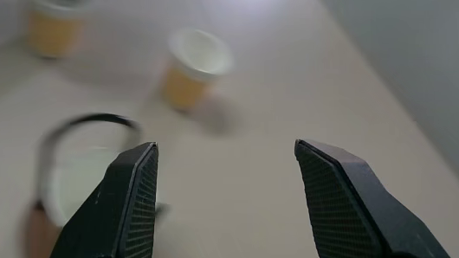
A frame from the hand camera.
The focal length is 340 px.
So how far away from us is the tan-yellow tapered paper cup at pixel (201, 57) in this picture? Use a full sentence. The estimated depth of the tan-yellow tapered paper cup at pixel (201, 57) from the camera is 43.6 centimeters.
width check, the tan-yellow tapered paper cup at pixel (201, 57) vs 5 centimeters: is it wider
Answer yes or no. yes
